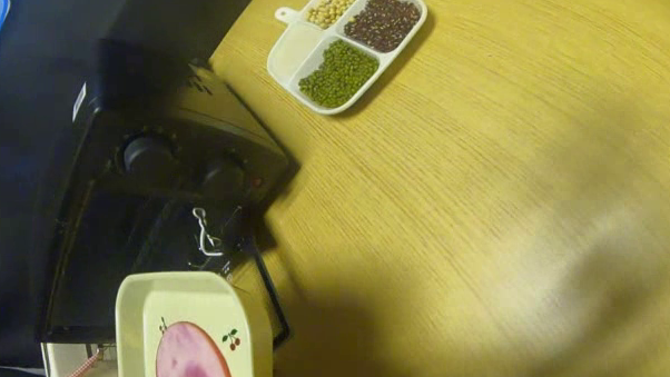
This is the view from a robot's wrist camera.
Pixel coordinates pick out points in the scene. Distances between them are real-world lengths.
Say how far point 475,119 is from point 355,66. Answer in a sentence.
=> That's roughly 120 millimeters.
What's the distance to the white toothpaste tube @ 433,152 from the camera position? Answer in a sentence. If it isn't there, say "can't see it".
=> can't see it
